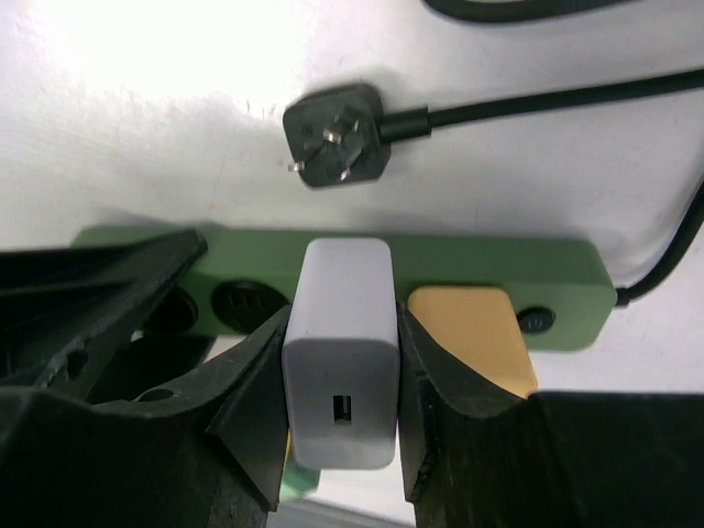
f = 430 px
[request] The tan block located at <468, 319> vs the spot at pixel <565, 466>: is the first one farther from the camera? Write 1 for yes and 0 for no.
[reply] 1
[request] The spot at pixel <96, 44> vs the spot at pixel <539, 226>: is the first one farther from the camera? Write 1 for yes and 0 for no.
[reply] 0
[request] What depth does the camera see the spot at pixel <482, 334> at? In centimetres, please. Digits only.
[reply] 16.0
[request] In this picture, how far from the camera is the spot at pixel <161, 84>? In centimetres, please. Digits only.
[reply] 16.9
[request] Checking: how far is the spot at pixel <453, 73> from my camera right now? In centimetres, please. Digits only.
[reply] 16.0
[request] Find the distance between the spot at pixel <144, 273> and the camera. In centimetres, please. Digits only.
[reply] 17.3
